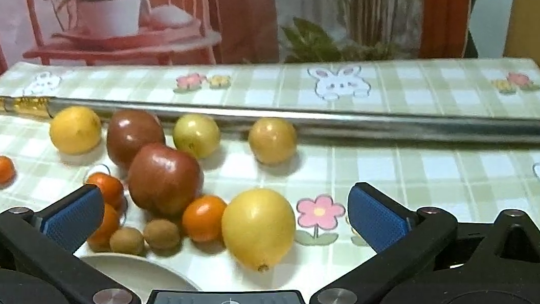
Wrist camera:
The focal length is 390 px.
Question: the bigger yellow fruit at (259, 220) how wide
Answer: 5.6 centimetres

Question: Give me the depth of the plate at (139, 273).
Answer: 25.7 centimetres

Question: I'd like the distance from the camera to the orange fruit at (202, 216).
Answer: 29.0 centimetres

